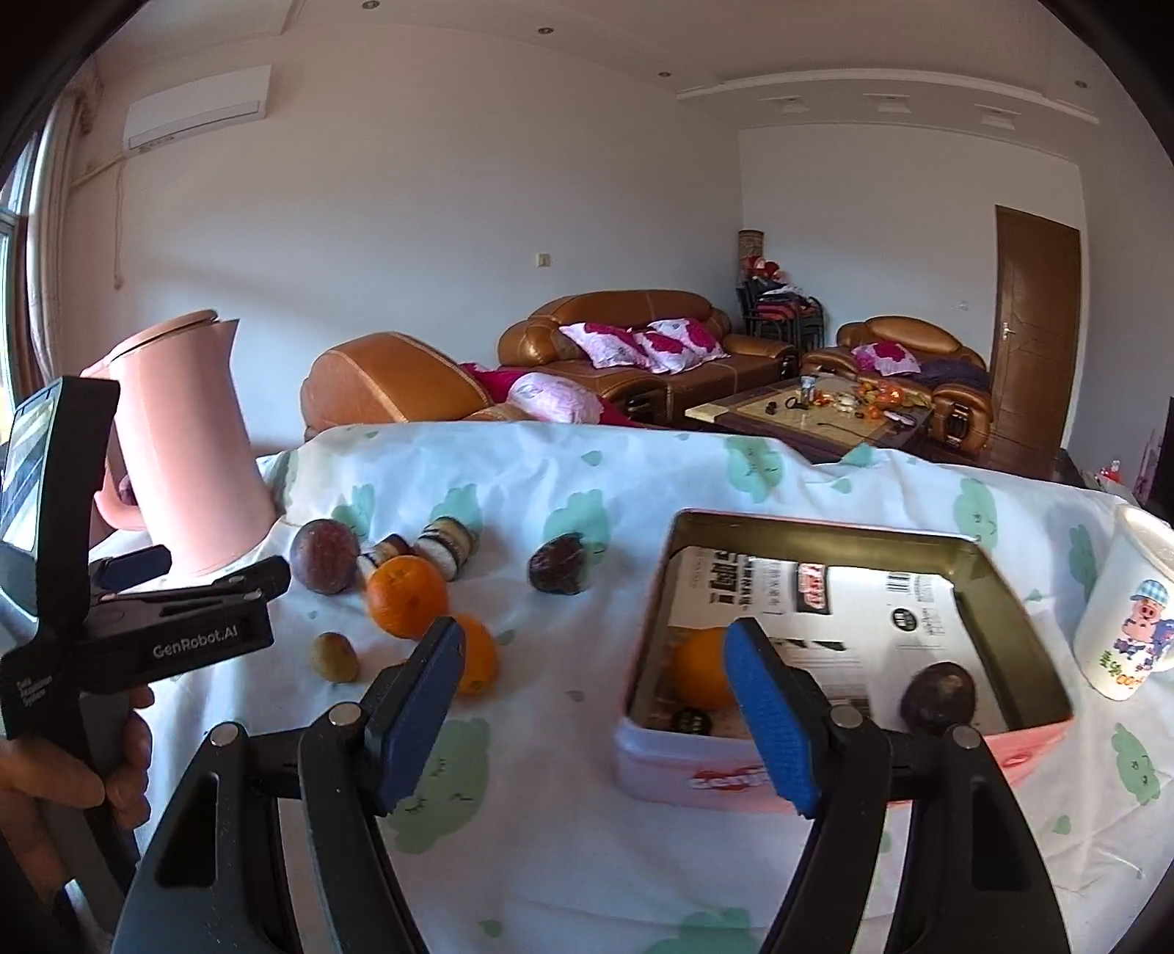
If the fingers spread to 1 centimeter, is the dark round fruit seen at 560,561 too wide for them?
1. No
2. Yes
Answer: 2
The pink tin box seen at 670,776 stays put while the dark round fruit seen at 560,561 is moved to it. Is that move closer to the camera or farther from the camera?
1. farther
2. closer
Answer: 2
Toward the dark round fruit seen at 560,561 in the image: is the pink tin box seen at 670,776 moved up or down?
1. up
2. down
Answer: 1
